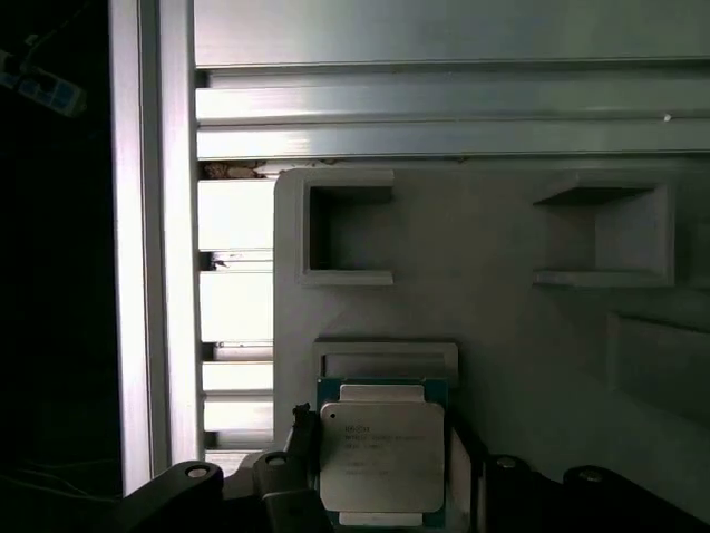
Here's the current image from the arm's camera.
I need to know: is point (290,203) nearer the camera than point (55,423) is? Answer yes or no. Yes.
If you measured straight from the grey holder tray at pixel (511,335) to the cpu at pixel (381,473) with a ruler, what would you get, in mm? 78 mm.
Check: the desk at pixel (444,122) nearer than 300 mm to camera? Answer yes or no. Yes.
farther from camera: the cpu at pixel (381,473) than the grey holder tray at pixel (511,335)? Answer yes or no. No.
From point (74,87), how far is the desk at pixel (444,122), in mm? 1090 mm.
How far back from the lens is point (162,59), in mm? 193 mm.
